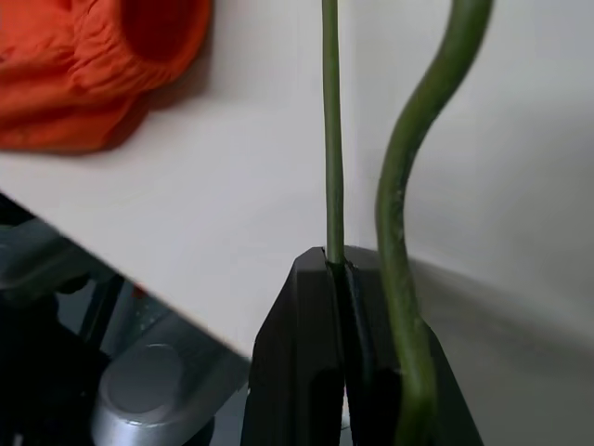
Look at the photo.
1. Find the depth of point (109, 138).
I'd estimate 15.2 centimeters.
2. Compare the depth of point (273, 117) and point (139, 252). Which is farther?
The farther one is point (139, 252).
3. Is point (349, 255) nearer the camera than point (256, 103) is? Yes or no?
yes
4. Say the depth of point (201, 123).
13.8 centimeters or so.
